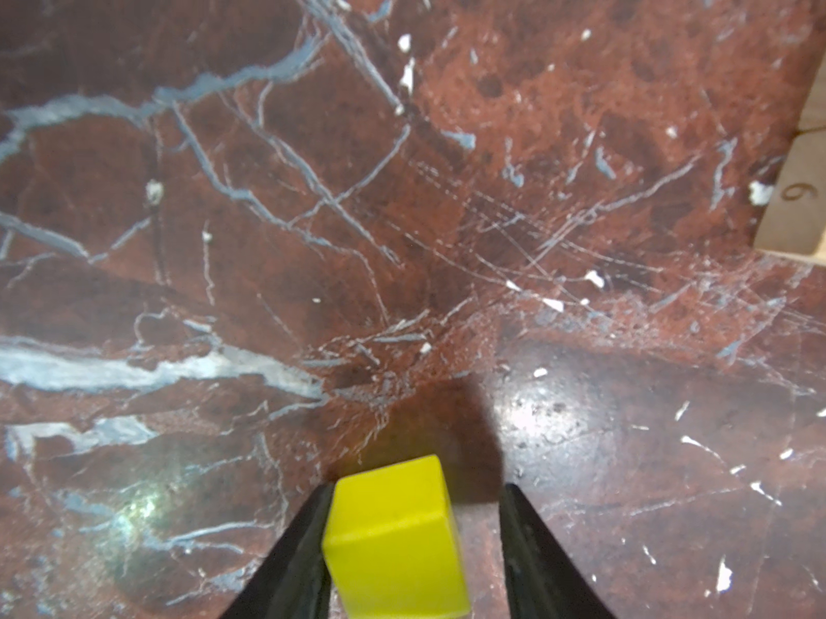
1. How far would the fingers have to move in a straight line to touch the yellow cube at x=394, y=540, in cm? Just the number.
1.9
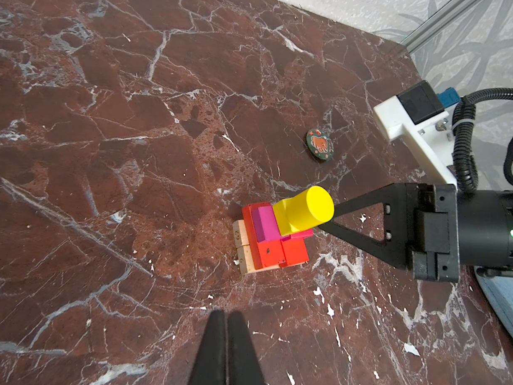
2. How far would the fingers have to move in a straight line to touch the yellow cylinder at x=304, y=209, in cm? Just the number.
16.1
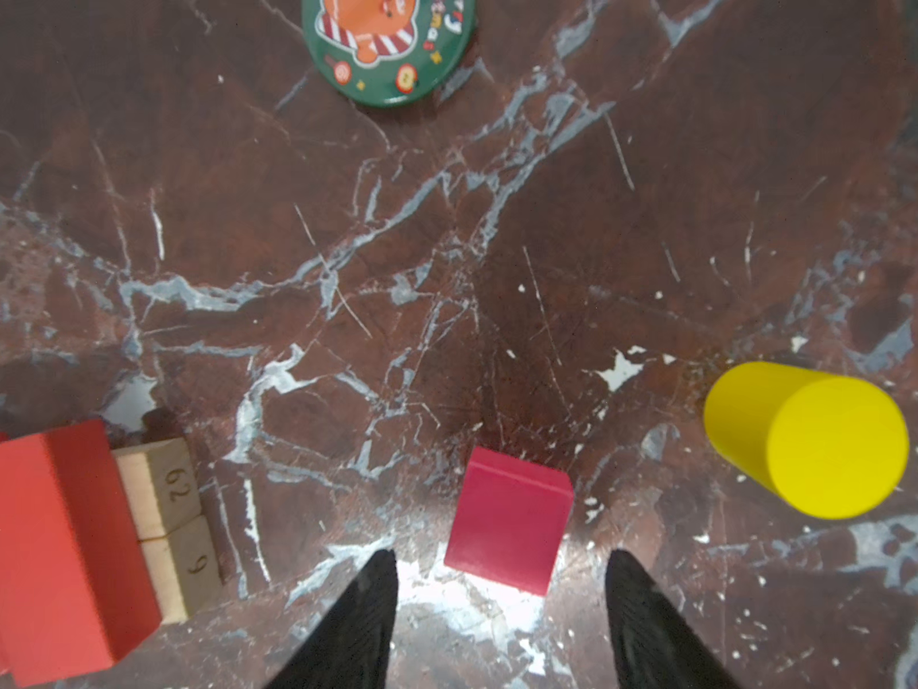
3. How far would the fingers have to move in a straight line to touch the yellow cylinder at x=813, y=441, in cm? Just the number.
7.8
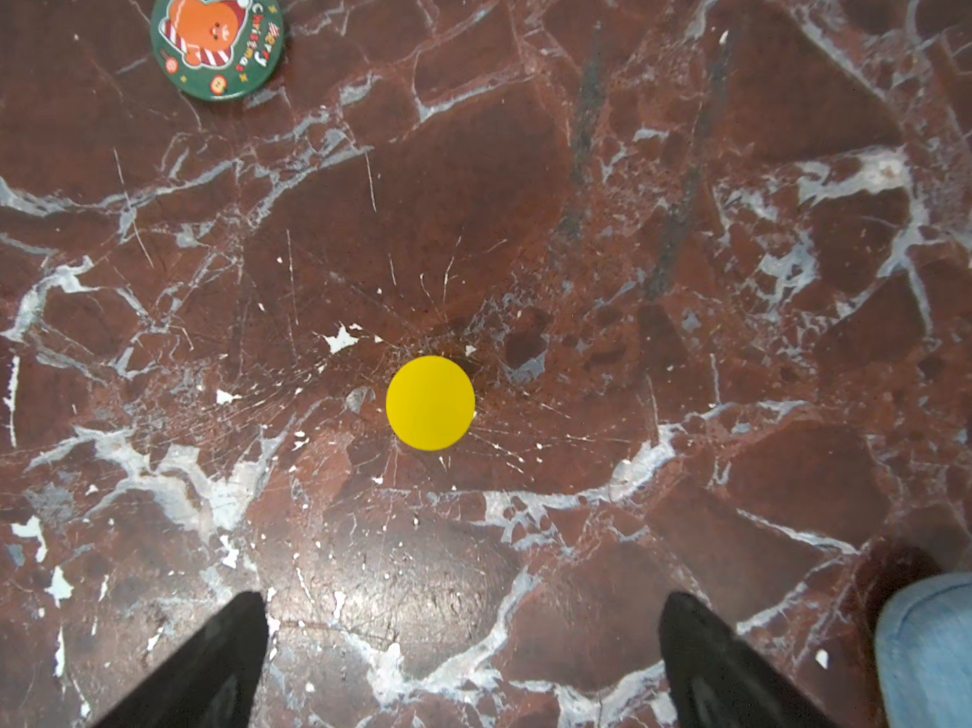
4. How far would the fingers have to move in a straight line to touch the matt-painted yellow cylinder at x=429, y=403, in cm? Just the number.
6.7
